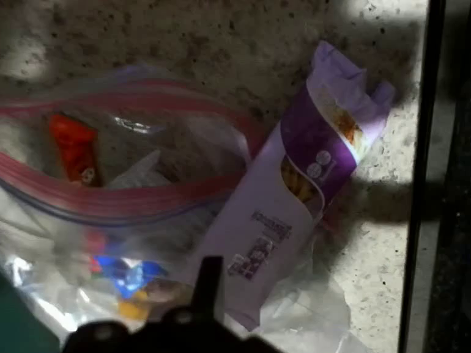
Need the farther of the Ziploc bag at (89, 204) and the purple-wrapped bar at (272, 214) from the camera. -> Ziploc bag
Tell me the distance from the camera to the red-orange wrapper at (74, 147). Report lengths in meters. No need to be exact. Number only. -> 0.27
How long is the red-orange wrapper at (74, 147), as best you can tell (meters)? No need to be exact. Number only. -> 0.04
